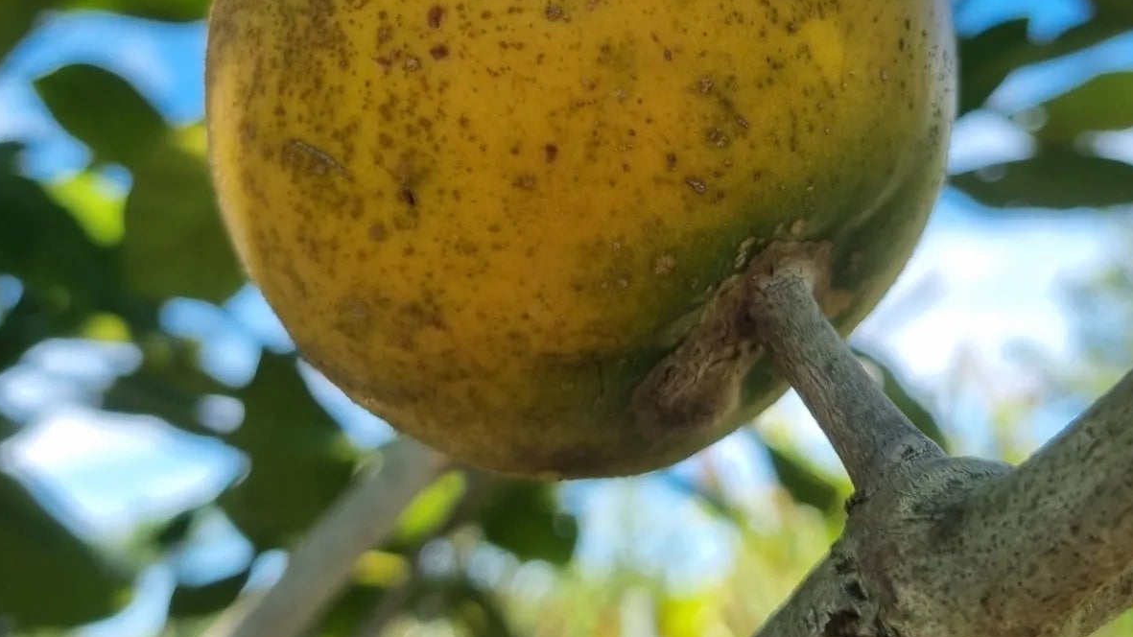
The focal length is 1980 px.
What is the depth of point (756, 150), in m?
0.217
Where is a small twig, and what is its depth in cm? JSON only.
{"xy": [833, 382], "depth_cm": 19.9}
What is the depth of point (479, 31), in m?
0.213
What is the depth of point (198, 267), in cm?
40.6
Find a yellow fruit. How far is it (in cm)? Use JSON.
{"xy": [573, 87], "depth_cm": 21.2}
